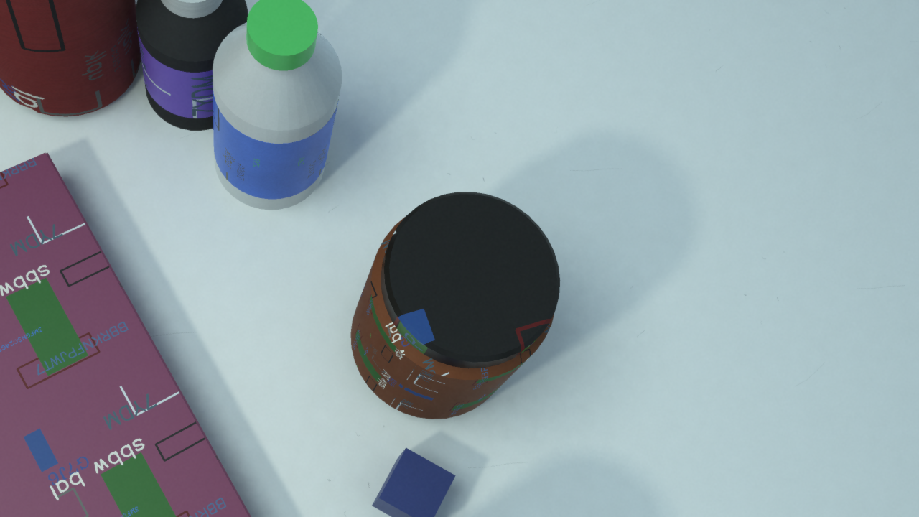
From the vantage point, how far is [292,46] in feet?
1.56

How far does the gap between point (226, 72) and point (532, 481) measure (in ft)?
0.83

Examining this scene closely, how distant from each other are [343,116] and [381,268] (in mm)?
154

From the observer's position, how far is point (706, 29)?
0.69 metres

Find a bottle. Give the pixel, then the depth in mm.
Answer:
[274, 105], 499 mm

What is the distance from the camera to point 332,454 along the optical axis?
22.00 inches

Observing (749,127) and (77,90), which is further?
(749,127)

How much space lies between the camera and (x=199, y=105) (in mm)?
575

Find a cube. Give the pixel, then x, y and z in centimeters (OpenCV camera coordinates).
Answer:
(413, 487), at (-2.2, 10.9, 53.4)

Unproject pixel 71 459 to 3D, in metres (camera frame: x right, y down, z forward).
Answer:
(-0.175, 0.090, 0.506)

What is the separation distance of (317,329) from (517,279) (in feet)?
0.45

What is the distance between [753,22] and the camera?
0.70 m

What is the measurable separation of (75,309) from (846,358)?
41.4cm

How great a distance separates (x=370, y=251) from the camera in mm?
599

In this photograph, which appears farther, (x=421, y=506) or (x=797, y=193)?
(x=797, y=193)

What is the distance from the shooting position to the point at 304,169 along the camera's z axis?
0.56 m

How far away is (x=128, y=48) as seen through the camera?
56.8cm

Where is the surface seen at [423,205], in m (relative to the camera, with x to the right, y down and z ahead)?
(-0.016, -0.024, 0.493)

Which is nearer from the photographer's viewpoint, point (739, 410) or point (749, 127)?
point (739, 410)
